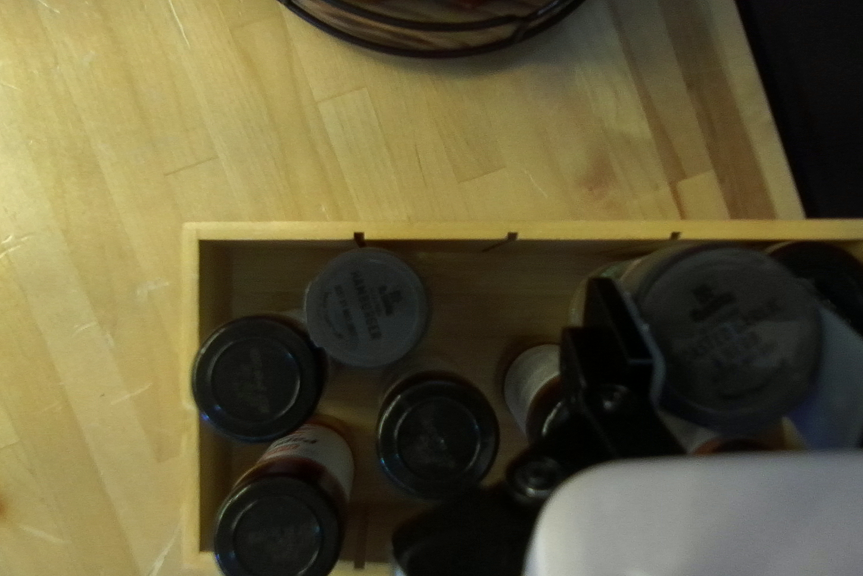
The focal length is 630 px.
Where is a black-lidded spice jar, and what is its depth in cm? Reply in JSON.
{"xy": [282, 515], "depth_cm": 21.2}
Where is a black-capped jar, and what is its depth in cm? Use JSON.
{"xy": [262, 365], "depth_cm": 20.9}
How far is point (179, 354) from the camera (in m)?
0.321
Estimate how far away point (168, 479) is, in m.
0.322
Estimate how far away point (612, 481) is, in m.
0.091
